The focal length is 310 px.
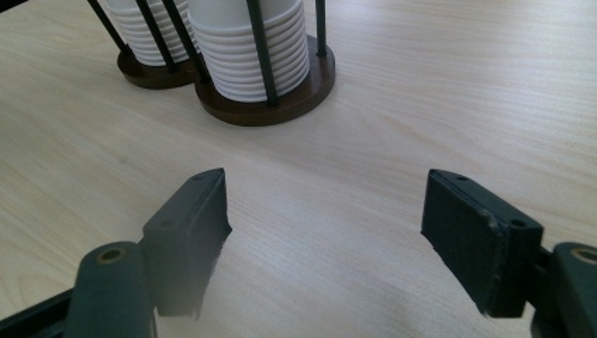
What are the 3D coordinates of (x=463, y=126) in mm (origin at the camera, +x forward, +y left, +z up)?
(185, -102, 27)

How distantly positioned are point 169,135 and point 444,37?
0.23m

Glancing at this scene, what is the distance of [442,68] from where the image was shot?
8.75 inches

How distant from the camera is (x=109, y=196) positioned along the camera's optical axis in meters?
0.19

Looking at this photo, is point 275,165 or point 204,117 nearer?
point 275,165

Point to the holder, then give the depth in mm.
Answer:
(268,106), 201 mm

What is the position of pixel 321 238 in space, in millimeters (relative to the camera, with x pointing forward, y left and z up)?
(152, -12, -34)

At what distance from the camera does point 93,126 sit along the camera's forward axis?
0.763 feet

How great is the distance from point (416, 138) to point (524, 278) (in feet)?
0.41

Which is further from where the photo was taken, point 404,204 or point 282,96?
point 282,96

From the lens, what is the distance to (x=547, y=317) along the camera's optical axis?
0.06 m

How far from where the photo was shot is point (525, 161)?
0.17 meters

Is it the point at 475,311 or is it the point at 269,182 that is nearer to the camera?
the point at 475,311

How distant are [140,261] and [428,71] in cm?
22.5

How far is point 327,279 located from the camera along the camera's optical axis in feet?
0.46

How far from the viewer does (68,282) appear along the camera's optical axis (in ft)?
0.51

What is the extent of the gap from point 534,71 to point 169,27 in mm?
264

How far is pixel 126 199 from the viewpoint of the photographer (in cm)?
18.3
